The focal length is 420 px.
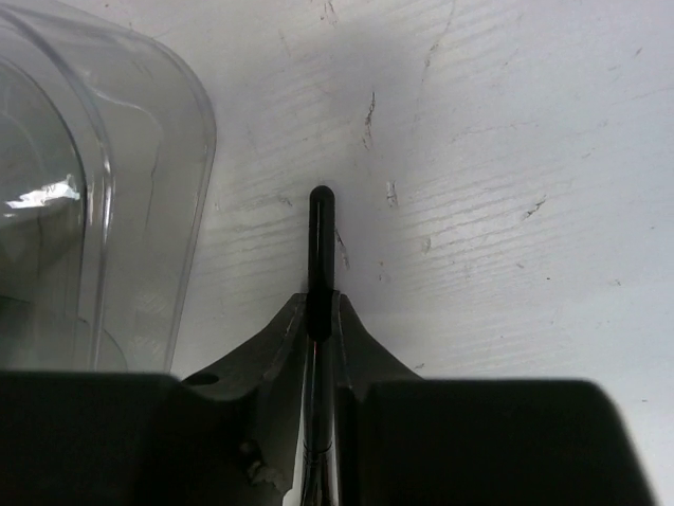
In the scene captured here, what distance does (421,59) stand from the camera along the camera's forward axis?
4.70 inches

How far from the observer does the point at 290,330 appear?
0.355 ft

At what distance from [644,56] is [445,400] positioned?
130 mm

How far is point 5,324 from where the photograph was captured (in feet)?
0.515

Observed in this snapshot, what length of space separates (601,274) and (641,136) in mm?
45

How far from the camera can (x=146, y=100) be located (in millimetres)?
127

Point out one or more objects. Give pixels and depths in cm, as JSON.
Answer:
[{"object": "thin black handle", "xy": [320, 237], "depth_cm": 13.7}]

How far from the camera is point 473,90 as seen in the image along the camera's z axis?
12.1 cm

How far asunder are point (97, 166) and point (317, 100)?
0.074 metres

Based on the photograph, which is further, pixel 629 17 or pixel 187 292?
pixel 187 292

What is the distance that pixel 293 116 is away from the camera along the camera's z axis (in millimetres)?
128

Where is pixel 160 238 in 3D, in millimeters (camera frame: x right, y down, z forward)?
(-62, -5, 144)

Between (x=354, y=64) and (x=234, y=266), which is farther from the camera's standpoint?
(x=234, y=266)

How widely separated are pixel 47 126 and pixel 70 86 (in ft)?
0.049

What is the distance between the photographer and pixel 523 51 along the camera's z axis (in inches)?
4.59

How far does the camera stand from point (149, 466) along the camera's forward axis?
3.4 cm

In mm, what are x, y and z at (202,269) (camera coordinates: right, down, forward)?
(-48, 6, 149)
